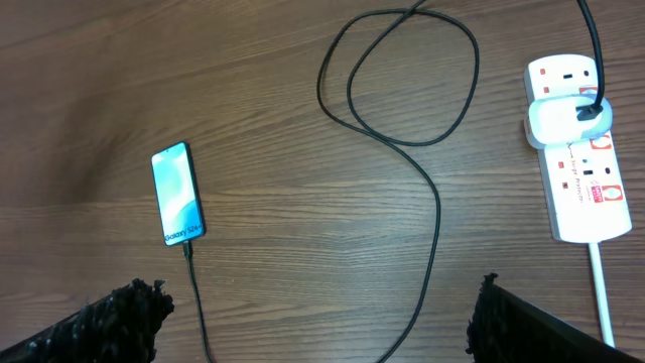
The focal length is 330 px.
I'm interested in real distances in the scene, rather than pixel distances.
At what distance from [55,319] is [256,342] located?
405mm

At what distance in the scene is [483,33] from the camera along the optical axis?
0.415 metres

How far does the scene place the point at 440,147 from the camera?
0.412m

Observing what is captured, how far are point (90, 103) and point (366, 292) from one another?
62.4cm

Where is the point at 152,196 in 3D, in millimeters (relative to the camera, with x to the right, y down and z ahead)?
(-281, 27, 548)

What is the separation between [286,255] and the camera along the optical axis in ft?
1.499

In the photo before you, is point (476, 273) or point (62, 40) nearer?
point (476, 273)

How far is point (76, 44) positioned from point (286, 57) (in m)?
0.494

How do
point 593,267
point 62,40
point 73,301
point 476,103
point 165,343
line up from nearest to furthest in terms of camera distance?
point 593,267, point 476,103, point 165,343, point 73,301, point 62,40

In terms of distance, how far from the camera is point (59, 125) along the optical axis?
0.652 m

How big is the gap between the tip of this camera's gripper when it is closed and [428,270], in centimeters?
33.5

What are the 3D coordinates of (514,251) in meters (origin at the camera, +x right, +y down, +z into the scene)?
(0.221, 0.081, 0.369)

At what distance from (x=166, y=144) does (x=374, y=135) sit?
353 mm

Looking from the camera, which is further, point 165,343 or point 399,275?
point 165,343

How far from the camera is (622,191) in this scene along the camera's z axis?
1.066 feet

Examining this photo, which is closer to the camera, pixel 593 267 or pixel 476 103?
pixel 593 267

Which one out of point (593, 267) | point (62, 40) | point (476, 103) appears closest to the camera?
point (593, 267)

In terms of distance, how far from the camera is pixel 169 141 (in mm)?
553

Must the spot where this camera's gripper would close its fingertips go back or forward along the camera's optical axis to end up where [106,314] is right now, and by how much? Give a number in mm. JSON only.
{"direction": "back", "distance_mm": 23}

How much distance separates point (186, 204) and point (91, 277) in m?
0.240

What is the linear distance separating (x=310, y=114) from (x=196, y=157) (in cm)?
20.4

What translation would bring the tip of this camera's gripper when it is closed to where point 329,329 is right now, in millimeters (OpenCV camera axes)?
(12, 159, 328)

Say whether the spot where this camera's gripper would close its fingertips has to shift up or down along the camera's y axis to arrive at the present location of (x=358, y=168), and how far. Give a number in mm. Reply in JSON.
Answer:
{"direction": "up", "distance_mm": 50}

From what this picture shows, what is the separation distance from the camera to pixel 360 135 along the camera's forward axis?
1.469ft

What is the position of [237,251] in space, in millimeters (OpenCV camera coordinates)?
(-121, 106, 482)

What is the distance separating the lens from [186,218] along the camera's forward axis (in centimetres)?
50.8

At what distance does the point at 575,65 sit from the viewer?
35.4cm
